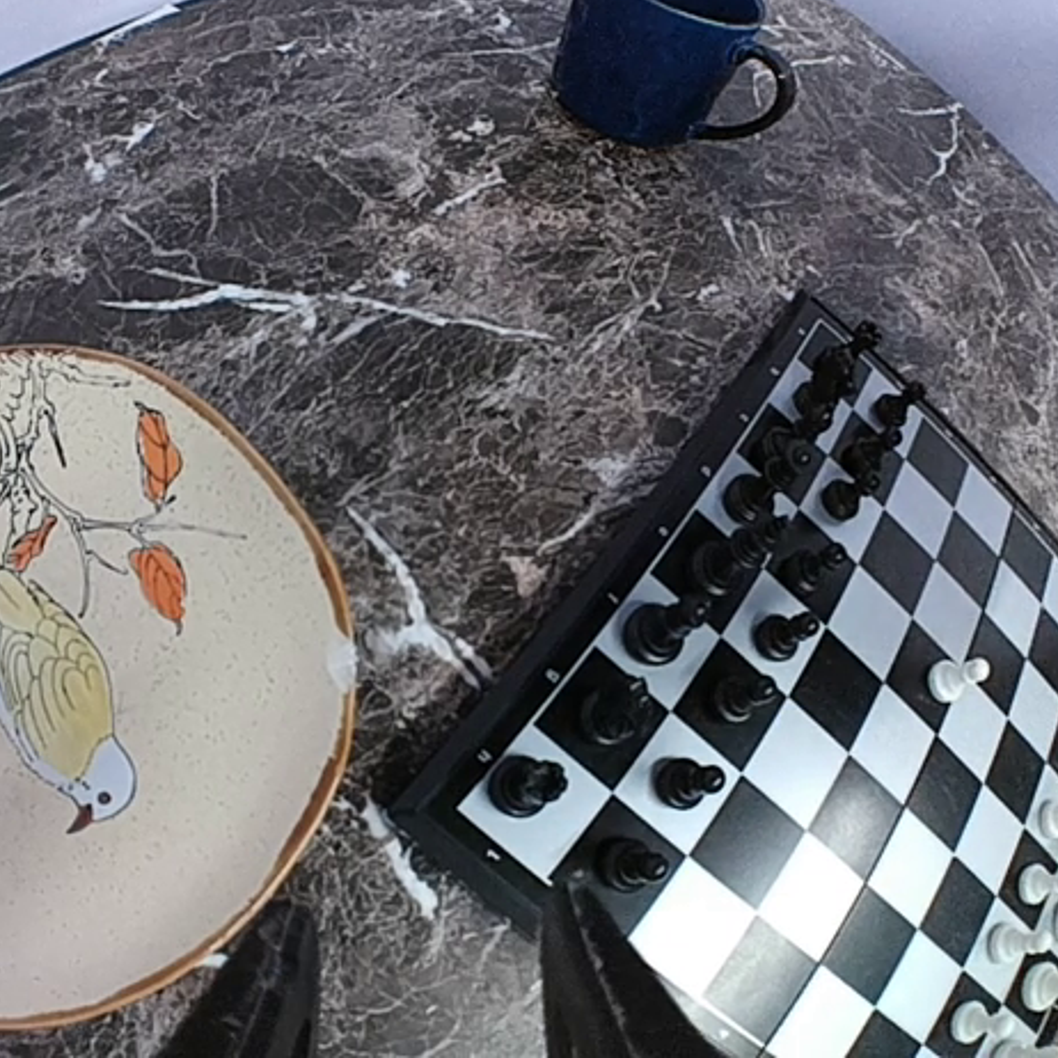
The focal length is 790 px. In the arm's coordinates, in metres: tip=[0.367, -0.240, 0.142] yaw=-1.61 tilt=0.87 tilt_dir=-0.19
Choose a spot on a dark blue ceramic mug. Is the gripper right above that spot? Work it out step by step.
Dark blue ceramic mug: pixel (658, 28)
Spot straight below the gripper: (350, 891)
Error right in the image ≈ 0.116 m
Error up in the image ≈ 0.323 m
Image right, in the arm's axes = (cos(yaw), sin(yaw)) = (cos(-1.61), sin(-1.61)) = (-0.039, -0.999)
Image up, in the arm's axes = (-sin(yaw), cos(yaw)) = (0.999, -0.039)
Move = error right · image right + error up · image up = 0.116 · (-0.039, -0.999) + 0.323 · (0.999, -0.039) = (0.318, -0.128) m
Goal = tip + move = (0.367, -0.240) + (0.318, -0.128) = (0.685, -0.368) m
Length of the move = √(0.318² + (-0.128)²) = 0.343 m
Lined up (within 0.02 m)? 0.343 ≥ 0.02, so no
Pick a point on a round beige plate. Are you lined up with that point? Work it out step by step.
Round beige plate: pixel (33, 662)
Spot straight below the gripper: (350, 891)
Error right in the image ≈ -0.095 m
Error up in the image ≈ 0.060 m
Image right, in the arm's axes = (cos(yaw), sin(yaw)) = (cos(-1.61), sin(-1.61)) = (-0.039, -0.999)
Image up, in the arm's axes = (-sin(yaw), cos(yaw)) = (0.999, -0.039)
Move = error right · image right + error up · image up = -0.095 · (-0.039, -0.999) + 0.060 · (0.999, -0.039) = (0.064, 0.093) m
Goal = tip + move = (0.367, -0.240) + (0.064, 0.093) = (0.431, -0.147) m
Length of the move = √(0.064² + 0.093²) = 0.113 m
Lined up (within 0.02 m)? 0.113 ≥ 0.02, so no
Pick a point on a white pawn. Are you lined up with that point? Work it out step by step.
White pawn: pixel (949, 678)
Spot straight below the gripper: (350, 891)
Error right in the image ≈ 0.214 m
Error up in the image ≈ 0.054 m
Image right, in the arm's axes = (cos(yaw), sin(yaw)) = (cos(-1.61), sin(-1.61)) = (-0.039, -0.999)
Image up, in the arm's axes = (-sin(yaw), cos(yaw)) = (0.999, -0.039)
Move = error right · image right + error up · image up = 0.214 · (-0.039, -0.999) + 0.054 · (0.999, -0.039) = (0.046, -0.216) m
Goal = tip + move = (0.367, -0.240) + (0.046, -0.216) = (0.413, -0.456) m
Length of the move = √(0.046² + (-0.216)²) = 0.221 m
Lined up (within 0.02 m)? 0.221 ≥ 0.02, so no
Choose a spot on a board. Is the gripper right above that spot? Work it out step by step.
Board: pixel (832, 891)
Spot straight below the gripper: (350, 891)
Error right in the image ≈ 0.153 m
Error up in the image ≈ -0.013 m
Image right, in the arm's axes = (cos(yaw), sin(yaw)) = (cos(-1.61), sin(-1.61)) = (-0.039, -0.999)
Image up, in the arm's axes = (-sin(yaw), cos(yaw)) = (0.999, -0.039)
Move = error right · image right + error up · image up = 0.153 · (-0.039, -0.999) + (-0.013) · (0.999, -0.039) = (-0.019, -0.152) m
Goal = tip + move = (0.367, -0.240) + (-0.019, -0.152) = (0.348, -0.392) m
Length of the move = √((-0.019)² + (-0.152)²) = 0.153 m
Lined up (within 0.02 m)? 0.153 ≥ 0.02, so no
